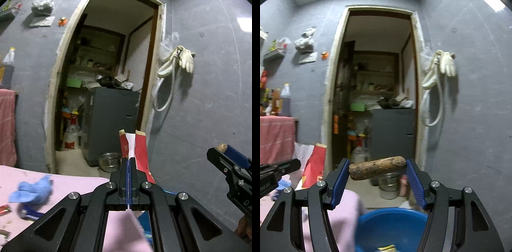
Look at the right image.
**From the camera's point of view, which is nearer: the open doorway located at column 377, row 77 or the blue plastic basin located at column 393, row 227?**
The blue plastic basin is the nearer one.

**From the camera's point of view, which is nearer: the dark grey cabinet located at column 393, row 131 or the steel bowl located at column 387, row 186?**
The steel bowl is the nearer one.

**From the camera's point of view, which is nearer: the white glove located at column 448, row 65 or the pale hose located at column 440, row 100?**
The white glove is the nearer one.

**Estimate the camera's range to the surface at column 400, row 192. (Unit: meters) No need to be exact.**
Its depth is about 1.04m.

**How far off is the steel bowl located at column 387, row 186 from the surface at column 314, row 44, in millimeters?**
~1439mm

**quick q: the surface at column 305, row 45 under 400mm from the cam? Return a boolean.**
false

